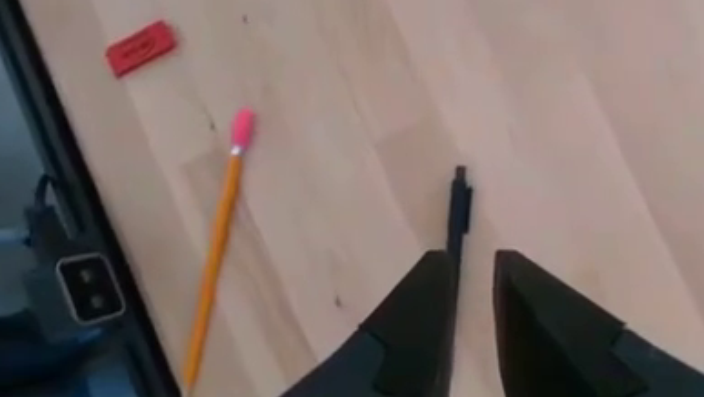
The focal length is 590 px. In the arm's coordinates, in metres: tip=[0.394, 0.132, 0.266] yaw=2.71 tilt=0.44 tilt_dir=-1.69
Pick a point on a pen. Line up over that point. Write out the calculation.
Pen: pixel (457, 217)
Where the gripper would land: (497, 230)
Offset right in the picture ≈ -0.026 m
Offset up in the picture ≈ 0.008 m
Picture right, in the arm's axes = (cos(yaw), sin(yaw)) = (cos(2.71), sin(2.71)) = (-0.908, 0.418)
Picture up, in the arm's axes = (-sin(yaw), cos(yaw)) = (-0.418, -0.908)
Move = offset right × picture right + offset up × picture up = -0.026 × (-0.908, 0.418) + 0.008 × (-0.418, -0.908) = (0.020, -0.018) m
New position = tip + move = (0.394, 0.132) + (0.020, -0.018) = (0.414, 0.114) m
Length of the move = √(0.020² + (-0.018)²) = 0.027 m
Lined up already (within 0.02 m)? 0.027 ≥ 0.02, so no
